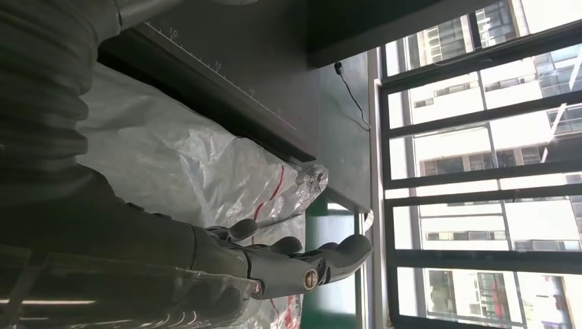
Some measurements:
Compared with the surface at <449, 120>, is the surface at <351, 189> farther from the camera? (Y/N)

N

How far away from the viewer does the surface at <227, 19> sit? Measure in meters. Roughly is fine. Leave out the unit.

0.3

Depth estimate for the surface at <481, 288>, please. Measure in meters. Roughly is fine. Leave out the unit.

2.1

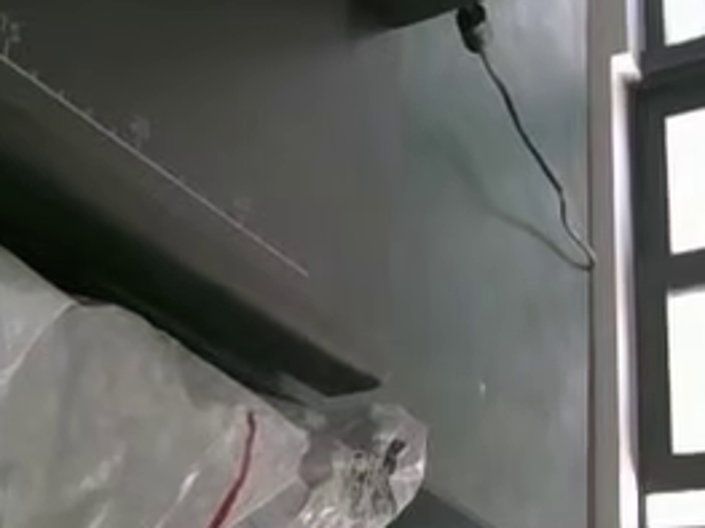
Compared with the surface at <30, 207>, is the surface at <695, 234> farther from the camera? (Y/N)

Y

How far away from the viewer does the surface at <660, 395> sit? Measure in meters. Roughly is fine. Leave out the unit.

2.5

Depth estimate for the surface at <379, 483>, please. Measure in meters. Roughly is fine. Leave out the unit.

0.4

